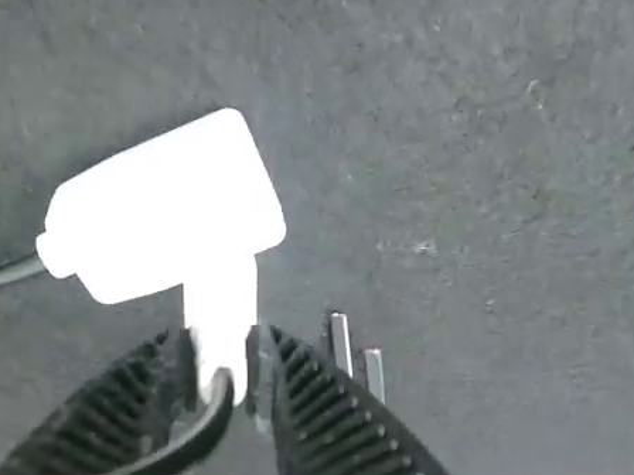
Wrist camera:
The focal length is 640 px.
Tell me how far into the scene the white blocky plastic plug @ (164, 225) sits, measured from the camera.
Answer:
Approx. 5.6 in
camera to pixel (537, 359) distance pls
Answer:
Approx. 8.3 in
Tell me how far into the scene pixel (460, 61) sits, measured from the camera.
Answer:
Approx. 6.2 in
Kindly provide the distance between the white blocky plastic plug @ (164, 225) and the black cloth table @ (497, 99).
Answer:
Approx. 3.4 in
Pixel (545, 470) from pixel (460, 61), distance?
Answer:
Approx. 6.2 in
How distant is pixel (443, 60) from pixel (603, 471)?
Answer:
Approx. 6.9 in
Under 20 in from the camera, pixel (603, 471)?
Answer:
Yes
